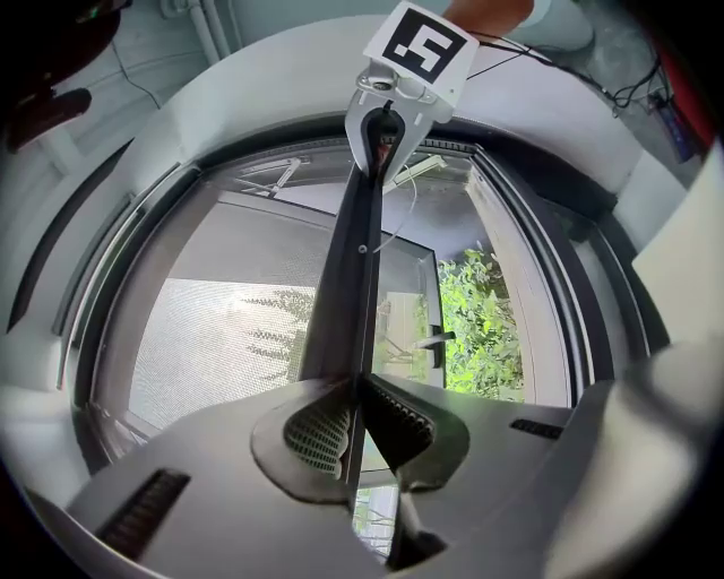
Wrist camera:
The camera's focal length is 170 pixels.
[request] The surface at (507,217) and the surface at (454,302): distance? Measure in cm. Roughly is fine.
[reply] 42
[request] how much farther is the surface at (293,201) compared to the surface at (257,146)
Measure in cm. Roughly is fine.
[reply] 15
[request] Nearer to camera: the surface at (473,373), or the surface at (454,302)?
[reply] surface at (473,373)
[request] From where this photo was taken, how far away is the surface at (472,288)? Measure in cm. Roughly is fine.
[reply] 51
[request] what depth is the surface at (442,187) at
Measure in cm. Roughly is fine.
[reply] 40
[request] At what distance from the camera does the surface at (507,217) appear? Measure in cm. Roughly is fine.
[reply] 22
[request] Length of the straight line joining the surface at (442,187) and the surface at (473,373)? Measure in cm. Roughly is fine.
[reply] 55
